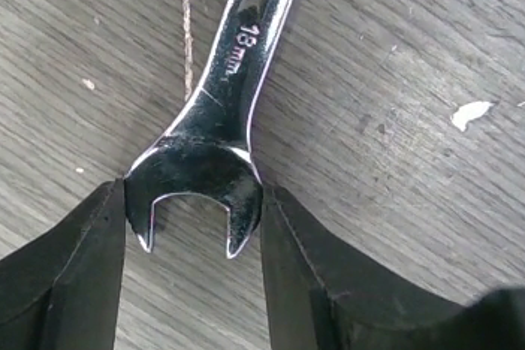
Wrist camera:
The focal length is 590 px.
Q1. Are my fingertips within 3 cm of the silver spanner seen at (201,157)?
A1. Yes

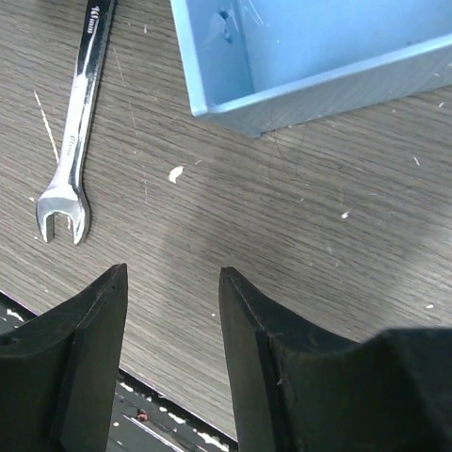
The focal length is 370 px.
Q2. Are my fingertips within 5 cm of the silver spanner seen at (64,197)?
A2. No

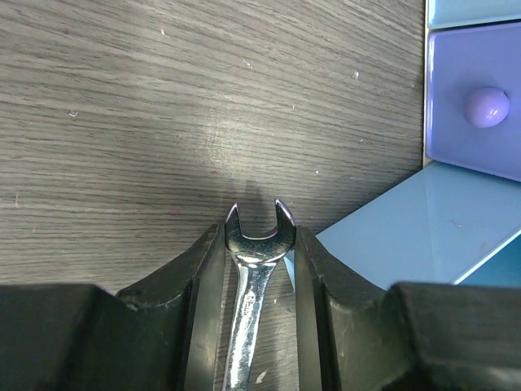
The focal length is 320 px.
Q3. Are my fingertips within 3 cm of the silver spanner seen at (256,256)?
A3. Yes

